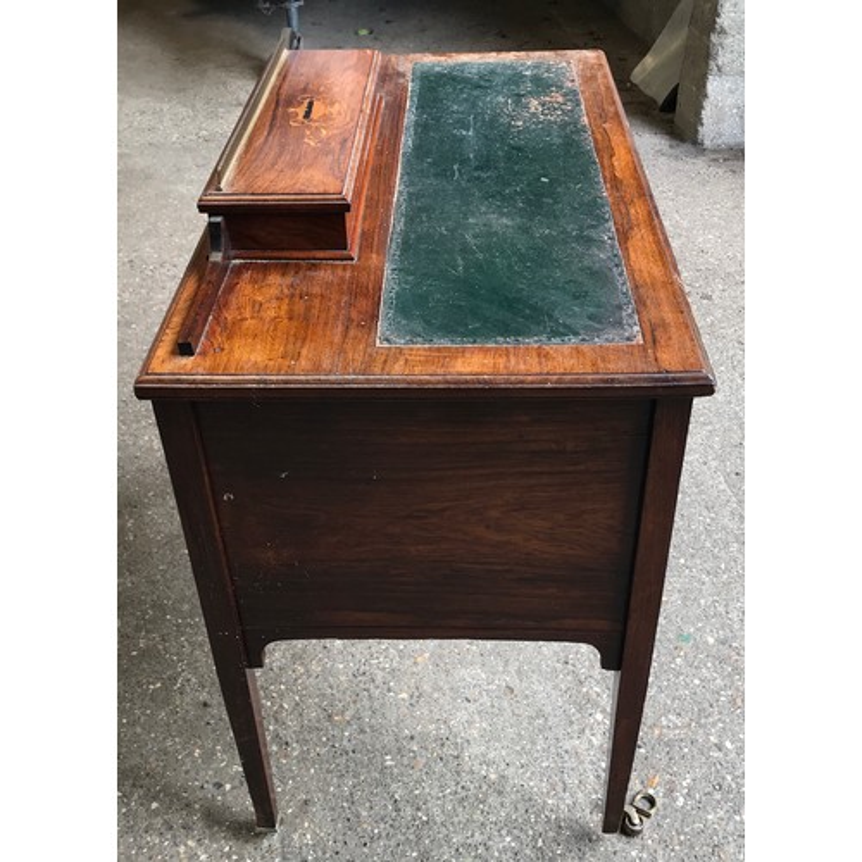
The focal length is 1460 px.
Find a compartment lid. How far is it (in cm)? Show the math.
Location: (299, 137)
Opposite edges: (228, 212), (369, 50)
Apparent size = sqrt((369 - 228)^2 + (212 - 50)^2) = 215 px
Actual size ≈ 26.7 cm
Distance = focal length * actual size / apparent size = 1460 * 26.7 / 215 = 181.3 cm
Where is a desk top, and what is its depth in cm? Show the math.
Location: (442, 240)
Opposite edges: (193, 256), (659, 224)
Apparent size = sqrt((659 - 193)^2 + (256 - 224)^2) = 467 px
Actual size ≈ 54.0 cm
Distance = focal length * actual size / apparent size = 1460 * 54.0 / 467 = 168.8 cm
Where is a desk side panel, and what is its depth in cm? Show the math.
Location: (428, 516)
Opposite edges: (218, 509), (635, 523)
Apparent size = sqrt((635 - 218)^2 + (523 - 509)^2) = 417 px
Actual size ≈ 47.2 cm
Distance = focal length * actual size / apparent size = 1460 * 47.2 / 417 = 165.3 cm
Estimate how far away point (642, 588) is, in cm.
168.2
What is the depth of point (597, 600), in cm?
171.3
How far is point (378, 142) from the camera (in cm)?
196.6
